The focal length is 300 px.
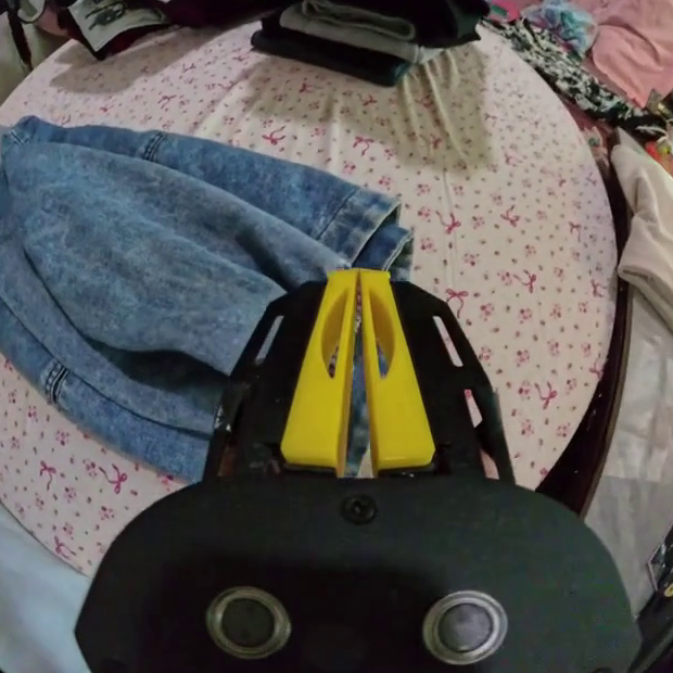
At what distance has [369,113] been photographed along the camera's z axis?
0.39 m

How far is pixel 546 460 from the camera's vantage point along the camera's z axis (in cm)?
31.3

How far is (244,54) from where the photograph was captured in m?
0.40

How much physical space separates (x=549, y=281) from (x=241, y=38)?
73.8cm

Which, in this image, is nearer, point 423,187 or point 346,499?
point 346,499

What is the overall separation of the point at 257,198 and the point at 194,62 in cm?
42.1

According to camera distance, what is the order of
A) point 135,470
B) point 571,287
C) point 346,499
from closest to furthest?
point 346,499 → point 135,470 → point 571,287

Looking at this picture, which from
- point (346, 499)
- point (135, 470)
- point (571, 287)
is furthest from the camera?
point (571, 287)

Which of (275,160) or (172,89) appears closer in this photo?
(275,160)

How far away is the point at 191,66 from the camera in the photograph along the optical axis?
0.39 metres

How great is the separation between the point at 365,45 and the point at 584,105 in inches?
32.16

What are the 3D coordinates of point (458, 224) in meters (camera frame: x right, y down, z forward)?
(0.161, -0.144, 0.361)

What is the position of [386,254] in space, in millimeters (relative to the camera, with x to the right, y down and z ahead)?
(50, -81, 291)

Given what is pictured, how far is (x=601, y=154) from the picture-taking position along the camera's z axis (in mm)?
553

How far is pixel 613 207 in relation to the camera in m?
0.41

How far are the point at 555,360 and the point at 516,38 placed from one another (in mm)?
1137

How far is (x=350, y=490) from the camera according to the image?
5.5 centimetres

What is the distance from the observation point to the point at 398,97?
40.1cm

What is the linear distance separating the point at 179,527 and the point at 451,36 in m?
0.53

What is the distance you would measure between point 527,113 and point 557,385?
53.2 centimetres

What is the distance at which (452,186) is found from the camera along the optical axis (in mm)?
373

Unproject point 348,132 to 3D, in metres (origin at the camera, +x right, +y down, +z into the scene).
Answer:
(0.015, -0.293, 0.377)

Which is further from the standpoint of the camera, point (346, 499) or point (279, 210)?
point (279, 210)
